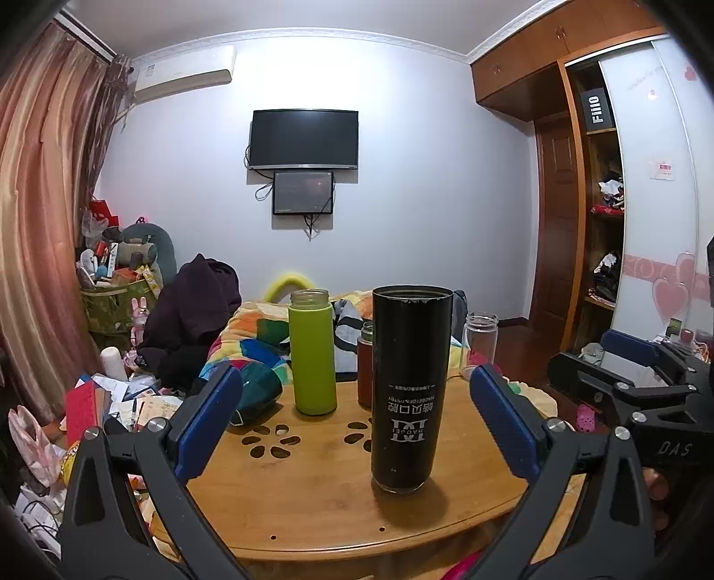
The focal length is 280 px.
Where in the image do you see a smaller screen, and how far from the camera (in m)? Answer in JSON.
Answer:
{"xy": [304, 192], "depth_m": 1.688}

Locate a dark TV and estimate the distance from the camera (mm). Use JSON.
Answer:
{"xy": [304, 138], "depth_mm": 1608}

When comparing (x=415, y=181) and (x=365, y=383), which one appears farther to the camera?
(x=415, y=181)

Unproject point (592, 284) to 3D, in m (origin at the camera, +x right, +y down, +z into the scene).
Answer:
(1.398, -0.022, 1.182)

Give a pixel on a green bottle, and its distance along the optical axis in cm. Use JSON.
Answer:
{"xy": [313, 353], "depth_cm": 35.7}

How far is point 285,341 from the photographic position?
76.9 cm

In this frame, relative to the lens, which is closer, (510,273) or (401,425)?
(401,425)

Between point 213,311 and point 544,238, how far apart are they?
2.564 metres

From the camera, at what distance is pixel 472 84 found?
1.771 m

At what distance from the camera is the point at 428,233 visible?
1.982 metres

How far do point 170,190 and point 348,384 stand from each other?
74.73 inches

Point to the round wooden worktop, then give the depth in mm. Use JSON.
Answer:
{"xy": [313, 491], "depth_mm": 225}

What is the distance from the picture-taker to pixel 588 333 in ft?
4.208

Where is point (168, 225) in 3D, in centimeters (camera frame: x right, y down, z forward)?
(-134.8, -45.2, 157.4)

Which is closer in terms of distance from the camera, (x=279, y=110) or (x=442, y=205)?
(x=279, y=110)

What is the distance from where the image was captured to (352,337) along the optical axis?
0.709 m

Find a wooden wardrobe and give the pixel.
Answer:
(594,214)

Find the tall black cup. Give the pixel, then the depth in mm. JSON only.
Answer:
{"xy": [408, 386], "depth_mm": 188}

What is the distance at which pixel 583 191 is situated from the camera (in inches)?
40.68

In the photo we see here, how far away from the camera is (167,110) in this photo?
1.361 meters

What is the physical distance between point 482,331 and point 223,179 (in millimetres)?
1819

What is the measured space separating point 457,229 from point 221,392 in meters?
2.160

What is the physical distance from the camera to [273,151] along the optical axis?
1586 mm
